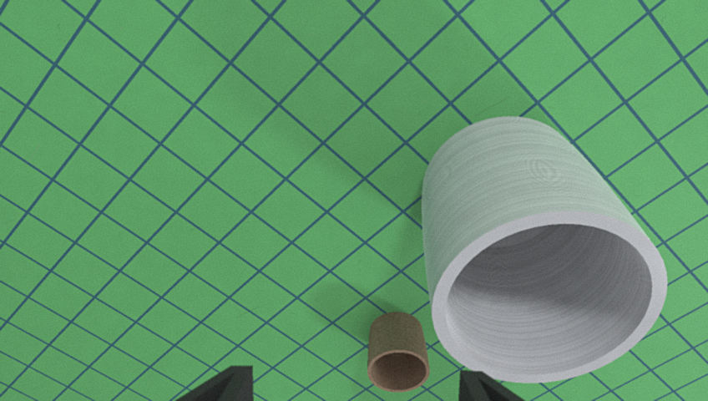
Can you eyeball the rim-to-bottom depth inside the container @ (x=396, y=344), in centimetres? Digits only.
2
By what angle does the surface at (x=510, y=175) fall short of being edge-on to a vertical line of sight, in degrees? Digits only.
1
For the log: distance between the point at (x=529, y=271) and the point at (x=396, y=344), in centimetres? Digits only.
7
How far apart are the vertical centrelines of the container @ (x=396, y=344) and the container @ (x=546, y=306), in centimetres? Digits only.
10
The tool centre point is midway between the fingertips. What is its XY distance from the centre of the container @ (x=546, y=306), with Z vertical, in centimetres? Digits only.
8
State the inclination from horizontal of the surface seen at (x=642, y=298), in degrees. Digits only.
90
